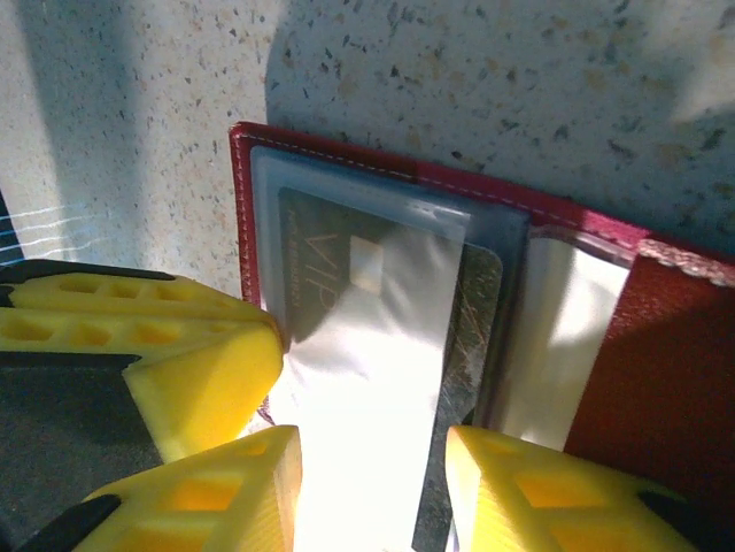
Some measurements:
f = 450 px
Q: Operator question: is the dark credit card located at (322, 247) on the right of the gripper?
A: No
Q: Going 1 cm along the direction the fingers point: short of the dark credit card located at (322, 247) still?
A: Yes
